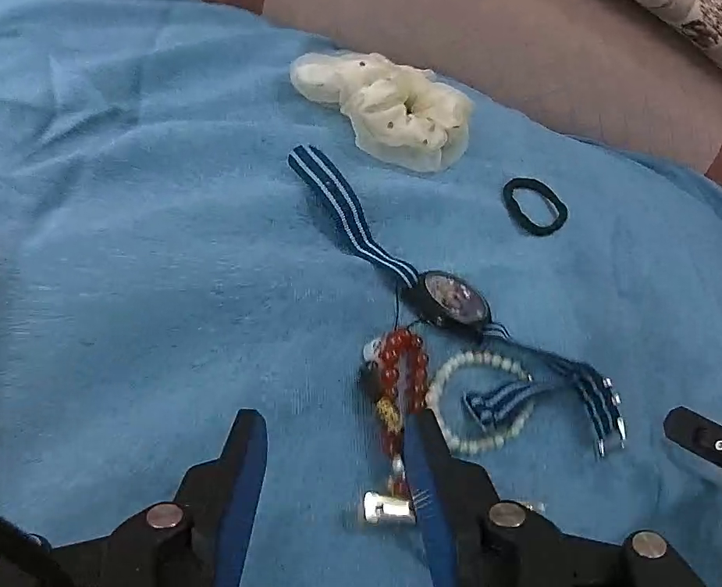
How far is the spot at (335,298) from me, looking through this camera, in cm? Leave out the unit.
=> 21.3
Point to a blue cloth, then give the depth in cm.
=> (69,183), 19.9 cm
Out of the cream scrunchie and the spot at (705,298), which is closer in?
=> cream scrunchie
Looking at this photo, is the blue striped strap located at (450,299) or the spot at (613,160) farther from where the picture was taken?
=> spot at (613,160)
